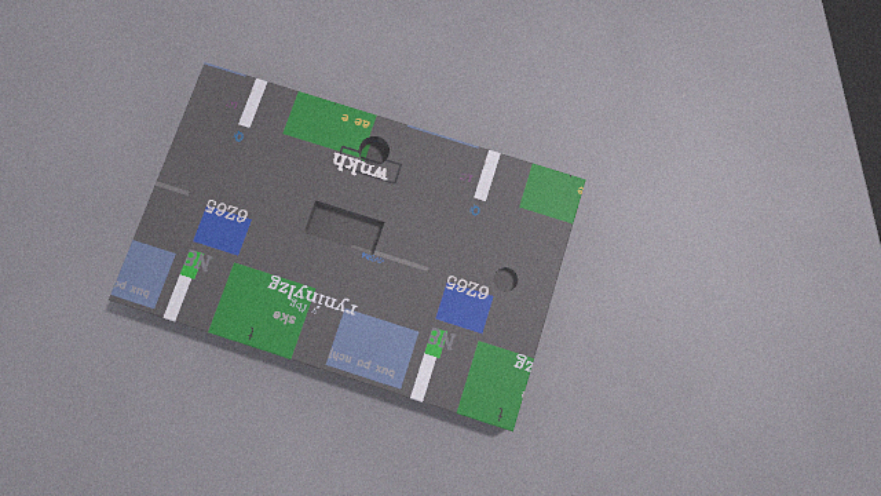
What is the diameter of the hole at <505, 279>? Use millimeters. 11 mm
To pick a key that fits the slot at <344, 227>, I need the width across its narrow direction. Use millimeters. 16 mm
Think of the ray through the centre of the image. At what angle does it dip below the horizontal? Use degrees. 80 deg
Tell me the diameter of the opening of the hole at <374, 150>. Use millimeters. 14 mm
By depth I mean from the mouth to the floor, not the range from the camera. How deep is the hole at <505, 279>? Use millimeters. 4 mm
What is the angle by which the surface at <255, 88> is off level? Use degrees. 0 deg
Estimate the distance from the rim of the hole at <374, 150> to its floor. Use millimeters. 9 mm
